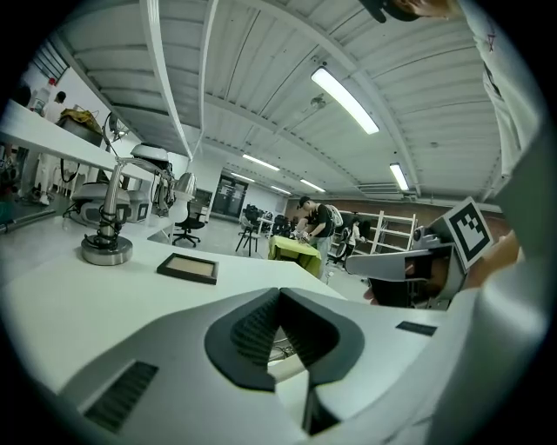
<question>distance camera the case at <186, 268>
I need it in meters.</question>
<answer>approximately 0.29 m</answer>
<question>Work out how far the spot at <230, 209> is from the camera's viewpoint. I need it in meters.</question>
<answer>approximately 4.58 m</answer>
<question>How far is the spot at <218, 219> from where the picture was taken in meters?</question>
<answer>approximately 4.51 m</answer>
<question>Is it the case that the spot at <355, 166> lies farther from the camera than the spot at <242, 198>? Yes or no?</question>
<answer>no</answer>
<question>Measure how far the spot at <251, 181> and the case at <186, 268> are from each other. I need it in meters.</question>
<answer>approximately 4.62 m</answer>
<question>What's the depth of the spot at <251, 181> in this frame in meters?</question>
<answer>approximately 4.59 m</answer>
